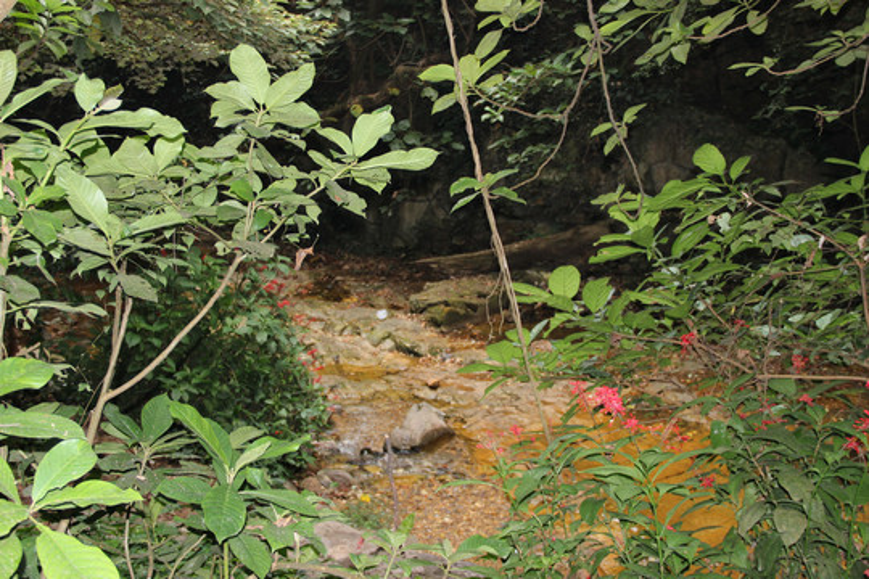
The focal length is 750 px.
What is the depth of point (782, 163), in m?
5.76
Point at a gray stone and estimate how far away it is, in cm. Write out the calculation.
Location: (420, 428)
Opposite edges: (391, 441), (443, 415)
Span in pixels = √((443 - 391)² + (441 - 415)²) = 58 px
Physical span ≈ 29.6 cm
Depth = focal length · physical span / span in pixels = 750 · 29.6 / 58 = 382.8 cm
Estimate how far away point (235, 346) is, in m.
3.11
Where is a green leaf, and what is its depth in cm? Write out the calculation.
Location: (89, 496)
Opposite edges: (36, 504), (137, 492)
Span in pixels = √((137 - 36)² + (504 - 492)²) = 102 px
Physical span ≈ 17.1 cm
Depth = focal length · physical span / span in pixels = 750 · 17.1 / 102 = 125.7 cm
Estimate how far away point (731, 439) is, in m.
1.67
